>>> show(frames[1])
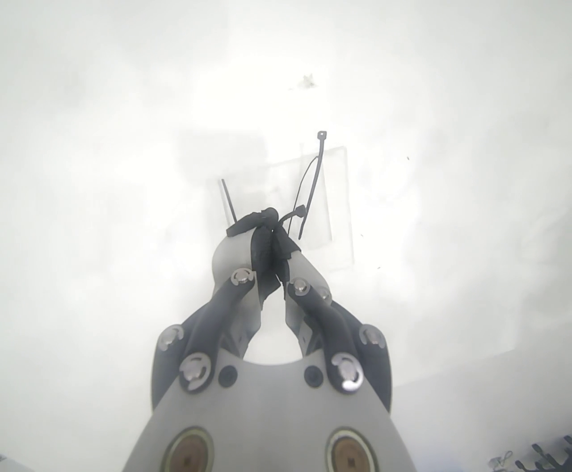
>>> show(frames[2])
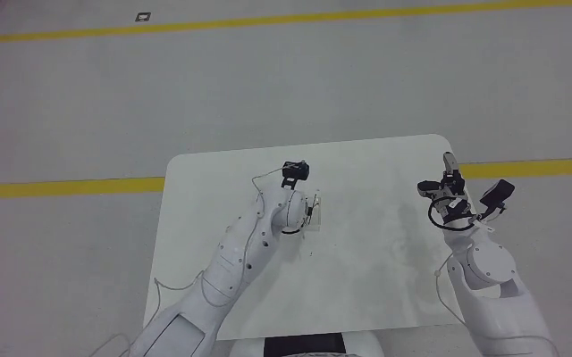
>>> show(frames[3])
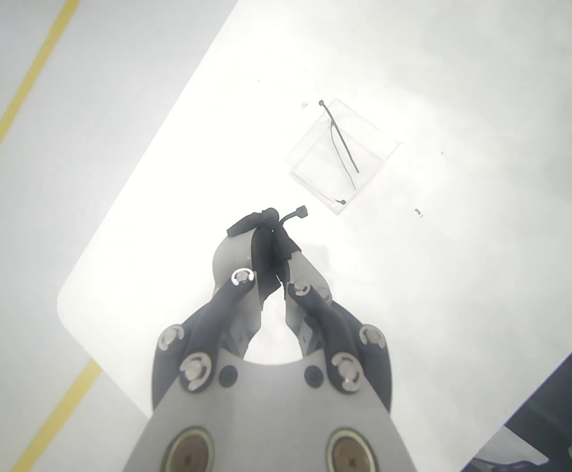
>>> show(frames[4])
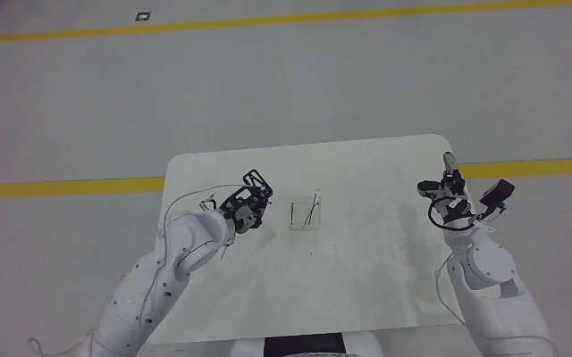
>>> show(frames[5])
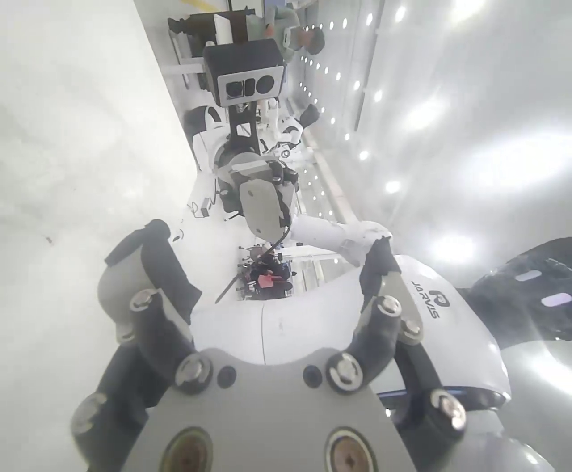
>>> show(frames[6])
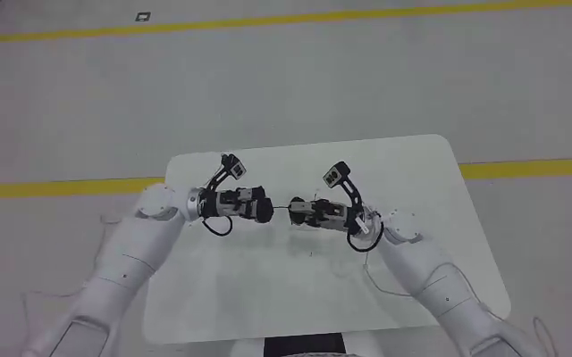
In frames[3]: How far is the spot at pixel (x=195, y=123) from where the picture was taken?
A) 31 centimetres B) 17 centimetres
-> A
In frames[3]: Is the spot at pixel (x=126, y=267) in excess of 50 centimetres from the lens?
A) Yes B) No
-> B
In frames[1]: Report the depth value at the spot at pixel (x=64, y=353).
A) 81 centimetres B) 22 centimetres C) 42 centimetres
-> B
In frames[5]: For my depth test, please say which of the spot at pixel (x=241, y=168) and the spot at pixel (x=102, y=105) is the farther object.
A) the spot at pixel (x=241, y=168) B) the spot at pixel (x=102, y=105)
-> B
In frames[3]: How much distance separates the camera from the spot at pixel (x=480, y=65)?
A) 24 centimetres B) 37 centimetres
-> A
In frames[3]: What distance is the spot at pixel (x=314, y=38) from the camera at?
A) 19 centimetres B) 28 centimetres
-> B
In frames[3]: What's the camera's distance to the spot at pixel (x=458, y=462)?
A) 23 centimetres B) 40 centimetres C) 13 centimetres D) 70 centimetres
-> A
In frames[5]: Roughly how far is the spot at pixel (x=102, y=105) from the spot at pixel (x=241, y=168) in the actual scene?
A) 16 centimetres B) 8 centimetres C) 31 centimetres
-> C
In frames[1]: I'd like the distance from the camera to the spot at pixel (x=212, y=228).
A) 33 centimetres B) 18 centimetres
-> B
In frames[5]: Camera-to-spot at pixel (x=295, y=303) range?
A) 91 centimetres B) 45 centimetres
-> B
